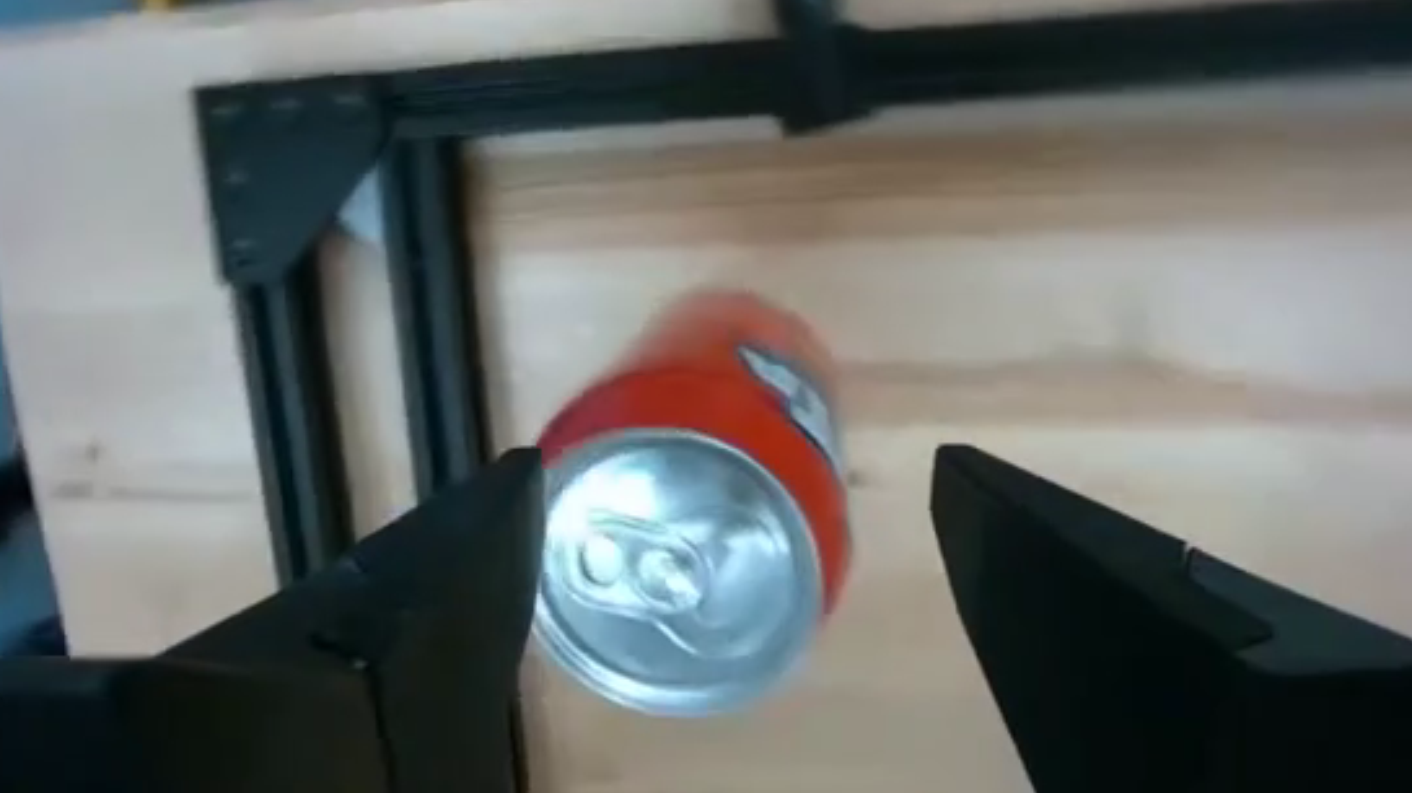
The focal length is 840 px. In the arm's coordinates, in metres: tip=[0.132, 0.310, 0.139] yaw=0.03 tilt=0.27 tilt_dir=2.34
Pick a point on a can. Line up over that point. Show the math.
Can: at (698, 519)
Spot straight below the gripper: (771, 418)
Error right in the image ≈ -0.012 m
Error up in the image ≈ -0.017 m
Image right, in the arm's axes = (cos(yaw), sin(yaw)) = (cos(0.03), sin(0.03)) = (1.000, 0.030)
Image up, in the arm's axes = (-sin(yaw), cos(yaw)) = (-0.030, 1.000)
Move = error right * image right + error up * image up = -0.012 * (1.000, 0.030) + (-0.017) * (-0.030, 1.000) = (-0.011, -0.017) m
Goal = tip + move = (0.132, 0.310) + (-0.011, -0.017) = (0.121, 0.293) m
Length of the move = sqrt((-0.011)^2 + (-0.017)^2) = 0.02025 m
Already lined up (within 0.02 m)? 0.02025 >= 0.02, so no
